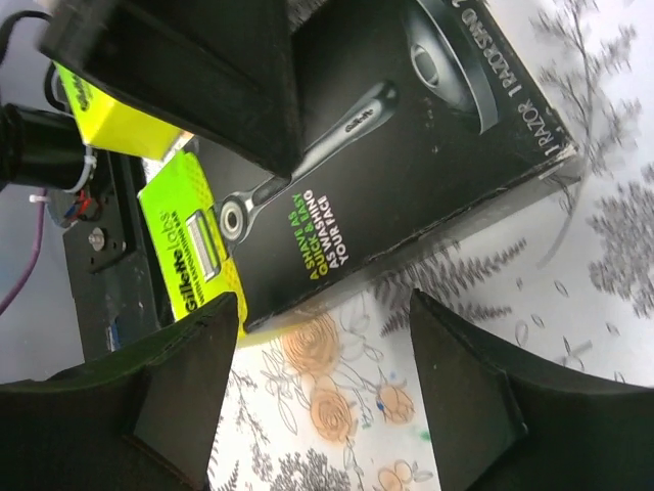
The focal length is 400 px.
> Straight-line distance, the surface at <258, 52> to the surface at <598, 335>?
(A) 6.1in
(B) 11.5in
A
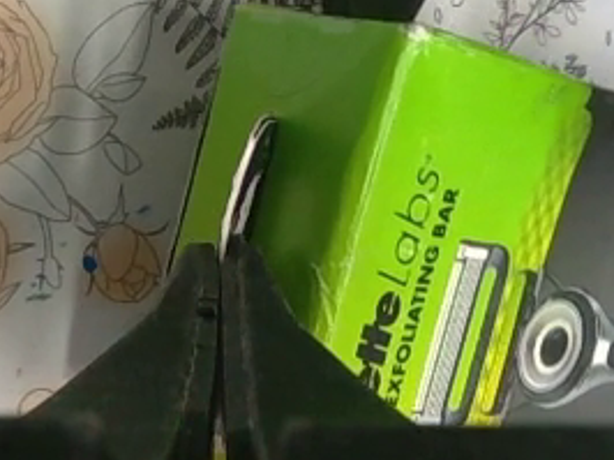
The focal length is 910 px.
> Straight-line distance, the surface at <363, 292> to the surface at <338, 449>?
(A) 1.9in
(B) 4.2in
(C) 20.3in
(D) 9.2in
B
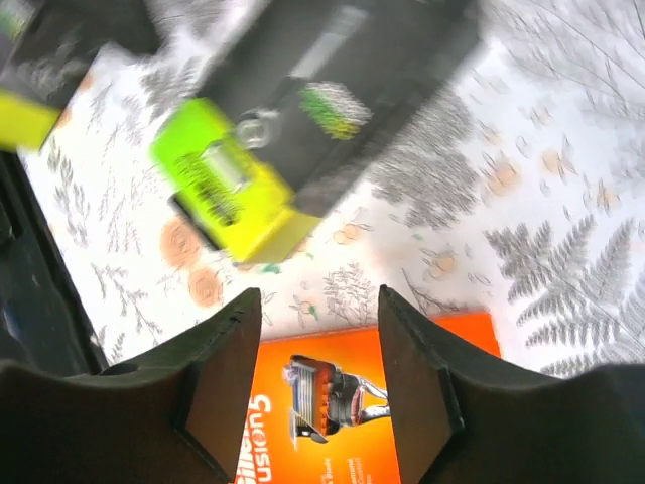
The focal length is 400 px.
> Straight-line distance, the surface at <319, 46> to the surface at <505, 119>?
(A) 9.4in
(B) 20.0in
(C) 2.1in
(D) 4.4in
D
